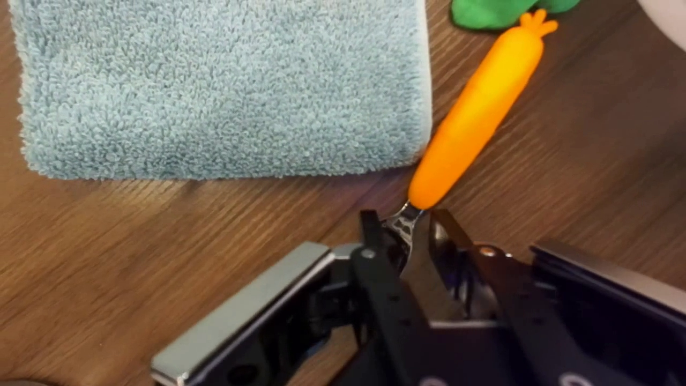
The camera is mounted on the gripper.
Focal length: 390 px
- the point at (x=231, y=311) observed depth: 3.8 in
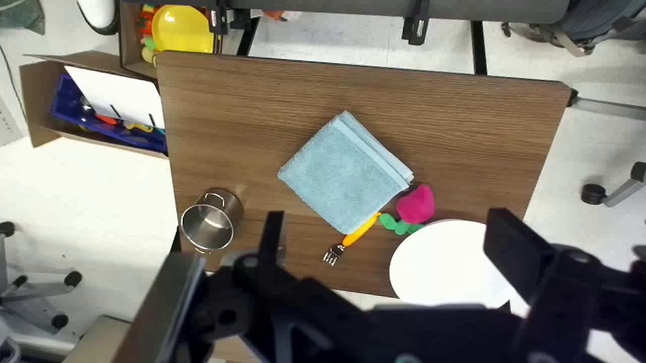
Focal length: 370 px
- the point at (x=184, y=203) observed depth: 28.2 in
